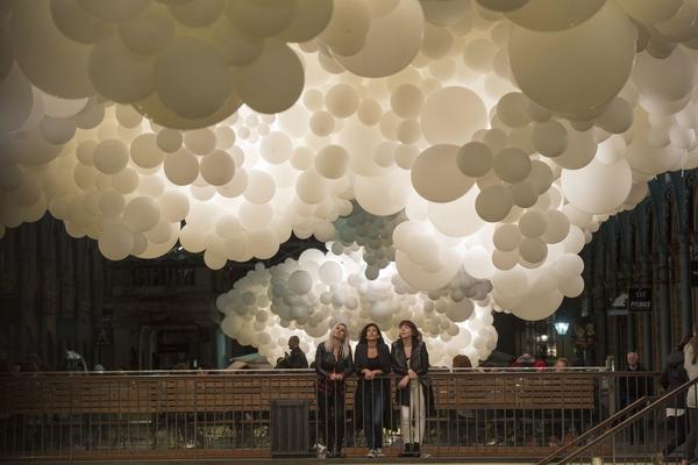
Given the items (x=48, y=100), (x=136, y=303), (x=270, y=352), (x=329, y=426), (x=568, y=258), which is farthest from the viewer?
(x=136, y=303)

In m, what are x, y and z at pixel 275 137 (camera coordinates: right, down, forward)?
(-0.44, -0.57, 7.60)

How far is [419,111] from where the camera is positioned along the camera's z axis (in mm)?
6406

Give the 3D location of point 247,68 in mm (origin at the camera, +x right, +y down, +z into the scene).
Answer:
(-318, -515, 3986)

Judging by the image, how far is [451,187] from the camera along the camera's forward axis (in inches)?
220

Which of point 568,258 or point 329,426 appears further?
point 329,426

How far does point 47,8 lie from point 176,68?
1.82ft

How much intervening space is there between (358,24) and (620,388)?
12140 mm

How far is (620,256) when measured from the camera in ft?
121

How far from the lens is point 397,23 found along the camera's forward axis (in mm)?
4418

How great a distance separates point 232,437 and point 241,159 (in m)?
8.04

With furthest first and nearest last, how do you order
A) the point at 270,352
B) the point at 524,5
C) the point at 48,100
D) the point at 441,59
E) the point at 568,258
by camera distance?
the point at 270,352, the point at 568,258, the point at 441,59, the point at 48,100, the point at 524,5

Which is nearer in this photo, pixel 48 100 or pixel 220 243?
pixel 48 100

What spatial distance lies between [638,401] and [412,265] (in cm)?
519

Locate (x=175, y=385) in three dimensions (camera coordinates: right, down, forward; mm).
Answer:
(-1939, 1705, 14203)

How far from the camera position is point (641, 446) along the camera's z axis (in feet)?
51.2

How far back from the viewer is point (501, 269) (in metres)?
6.78

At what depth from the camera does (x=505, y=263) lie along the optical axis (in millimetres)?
6734

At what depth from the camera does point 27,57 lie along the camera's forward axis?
4.10 m

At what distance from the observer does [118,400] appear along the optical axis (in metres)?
14.0

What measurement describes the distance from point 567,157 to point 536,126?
35 centimetres

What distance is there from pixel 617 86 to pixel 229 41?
1.24 metres
